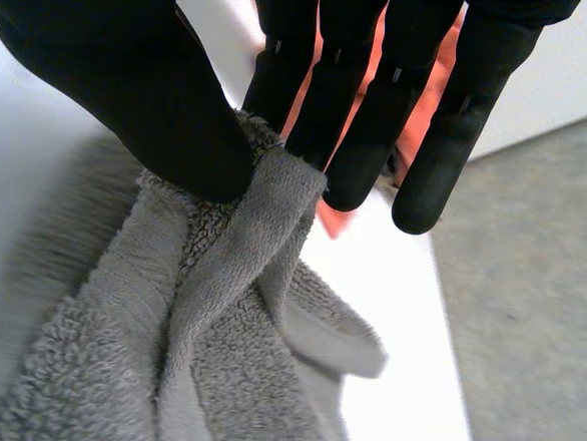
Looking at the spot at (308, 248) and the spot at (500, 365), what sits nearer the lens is the spot at (308, 248).
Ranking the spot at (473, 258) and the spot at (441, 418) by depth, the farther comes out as the spot at (473, 258).
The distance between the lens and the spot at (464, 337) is 65.7 cm.
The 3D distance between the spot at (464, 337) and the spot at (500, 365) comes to 7.0 cm.
